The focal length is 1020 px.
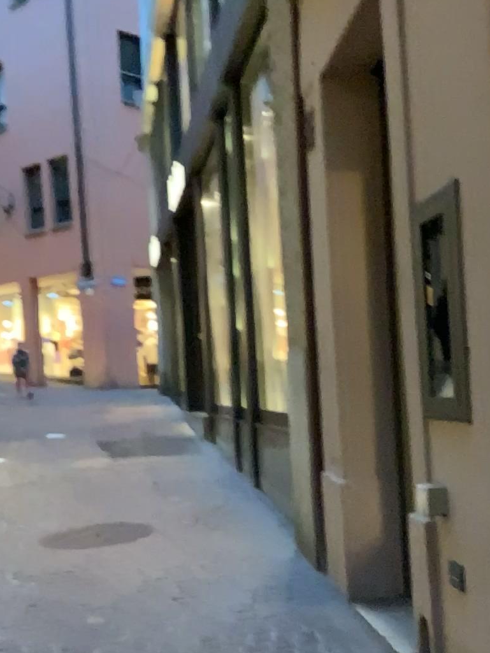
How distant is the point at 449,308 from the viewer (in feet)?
9.11

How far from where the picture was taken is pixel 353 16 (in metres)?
3.85

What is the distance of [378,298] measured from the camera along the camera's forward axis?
4.29 metres

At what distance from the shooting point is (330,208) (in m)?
4.58

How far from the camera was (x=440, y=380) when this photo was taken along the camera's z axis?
2.86m

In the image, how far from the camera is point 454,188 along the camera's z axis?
271 centimetres

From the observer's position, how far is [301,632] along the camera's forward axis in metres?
3.96

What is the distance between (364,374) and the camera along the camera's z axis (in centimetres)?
452

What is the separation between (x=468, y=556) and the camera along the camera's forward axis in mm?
2736
